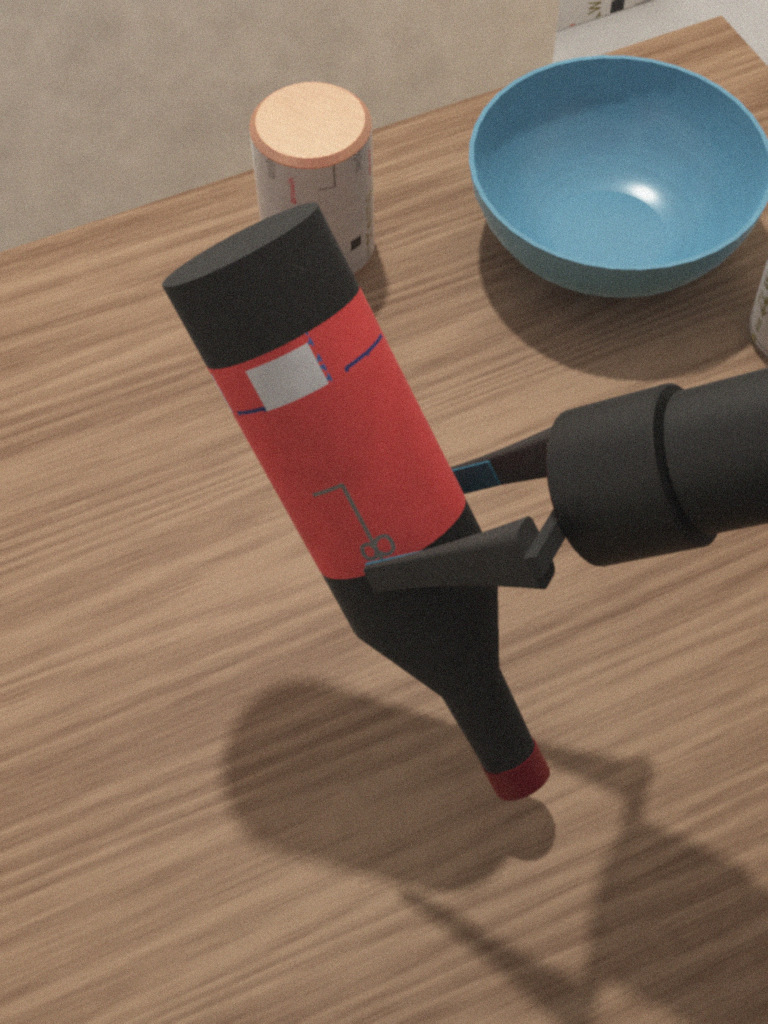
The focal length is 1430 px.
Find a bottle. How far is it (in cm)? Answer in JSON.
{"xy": [353, 463], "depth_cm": 61.6}
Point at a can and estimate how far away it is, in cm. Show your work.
Position in the image: (318, 161)
Endpoints: (255, 180), (372, 177)
Span in pixels = √((372 - 255)² + (180 - 177)²) = 117 px
Real span ≈ 7.2 cm
Distance = focal length × real span / span in pixels = 1430 × 7.2 / 117 = 88.0 cm
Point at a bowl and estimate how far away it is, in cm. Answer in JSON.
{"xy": [618, 173], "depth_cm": 97.8}
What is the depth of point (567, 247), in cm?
94.7
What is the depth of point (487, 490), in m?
0.848
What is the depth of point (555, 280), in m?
0.883
